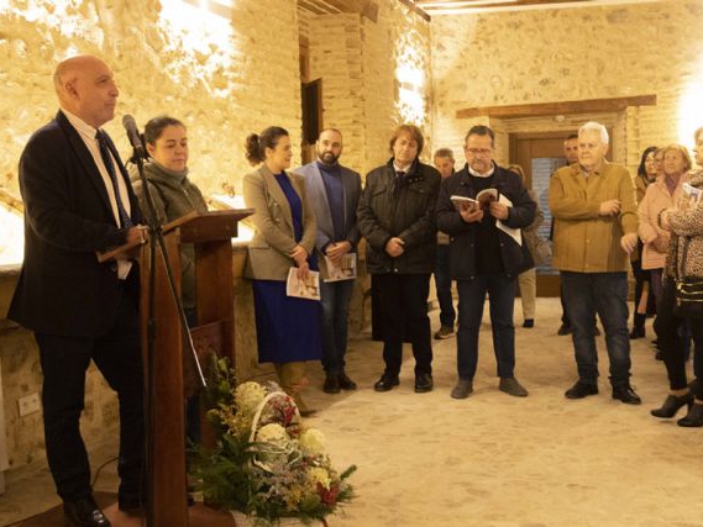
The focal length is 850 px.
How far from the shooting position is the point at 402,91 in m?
9.02

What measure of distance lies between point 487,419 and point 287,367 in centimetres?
110

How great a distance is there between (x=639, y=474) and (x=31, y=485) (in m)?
2.52

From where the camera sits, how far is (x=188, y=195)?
3.58 meters

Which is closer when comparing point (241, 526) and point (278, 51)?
point (241, 526)

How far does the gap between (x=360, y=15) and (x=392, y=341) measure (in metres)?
3.80

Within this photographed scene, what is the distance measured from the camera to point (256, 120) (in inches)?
237

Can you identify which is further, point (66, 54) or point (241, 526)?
point (66, 54)

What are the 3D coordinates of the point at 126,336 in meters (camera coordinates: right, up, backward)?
(-0.78, -0.25, -2.92)

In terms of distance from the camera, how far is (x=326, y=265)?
16.5 feet

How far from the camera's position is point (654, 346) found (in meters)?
6.24

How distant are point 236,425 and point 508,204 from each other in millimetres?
2486

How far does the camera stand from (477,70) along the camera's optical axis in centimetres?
996

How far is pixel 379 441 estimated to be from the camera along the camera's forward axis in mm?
4080

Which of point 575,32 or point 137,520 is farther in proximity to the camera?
point 575,32

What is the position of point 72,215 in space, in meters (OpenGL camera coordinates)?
(-0.88, 0.15, -2.66)

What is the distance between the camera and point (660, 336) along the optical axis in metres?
4.25

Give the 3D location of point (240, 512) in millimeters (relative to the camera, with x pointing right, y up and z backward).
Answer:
(-341, -766, -2598)

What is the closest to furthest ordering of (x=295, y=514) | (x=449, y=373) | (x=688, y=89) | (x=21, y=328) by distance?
(x=295, y=514) < (x=21, y=328) < (x=449, y=373) < (x=688, y=89)

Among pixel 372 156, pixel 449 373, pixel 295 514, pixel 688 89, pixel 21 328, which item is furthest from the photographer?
pixel 688 89

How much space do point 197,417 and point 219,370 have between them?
0.87 meters

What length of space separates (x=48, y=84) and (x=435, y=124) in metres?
6.58

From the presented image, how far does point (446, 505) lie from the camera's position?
3194mm
